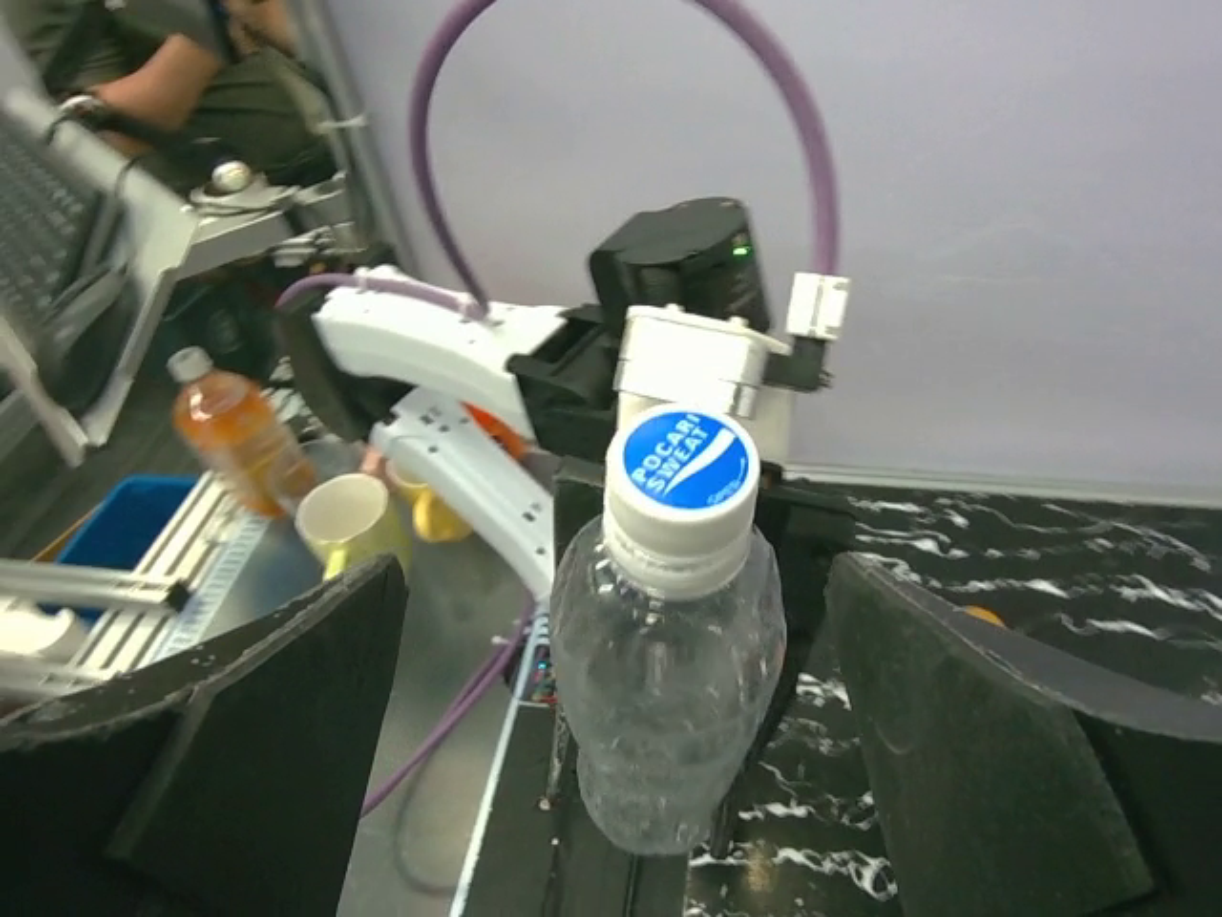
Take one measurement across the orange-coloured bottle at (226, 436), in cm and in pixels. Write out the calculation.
Real size ≈ 9.2 cm
Opposite edges: (199, 458), (267, 403)
Apparent size = √((267 - 199)² + (458 - 403)²) = 87 px
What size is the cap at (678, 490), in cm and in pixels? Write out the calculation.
Real size ≈ 3.7 cm
Opposite edges: (665, 594), (690, 409)
Apparent size = √((690 - 665)² + (594 - 409)²) = 187 px
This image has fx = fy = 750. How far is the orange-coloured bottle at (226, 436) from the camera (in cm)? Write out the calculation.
Depth = focal length · real size / apparent size = 750 · 9.2 / 87 = 79.3 cm
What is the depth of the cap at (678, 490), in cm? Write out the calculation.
Depth = focal length · real size / apparent size = 750 · 3.7 / 187 = 14.8 cm
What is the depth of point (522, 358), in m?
0.385
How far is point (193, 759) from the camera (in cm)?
7.6
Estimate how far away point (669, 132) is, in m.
0.627
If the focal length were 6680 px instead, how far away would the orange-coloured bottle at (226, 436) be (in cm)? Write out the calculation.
Depth = focal length · real size / apparent size = 6680 · 9.2 / 87 = 706.4 cm
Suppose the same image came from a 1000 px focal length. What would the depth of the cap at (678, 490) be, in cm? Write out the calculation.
Depth = focal length · real size / apparent size = 1000 · 3.7 / 187 = 19.8 cm
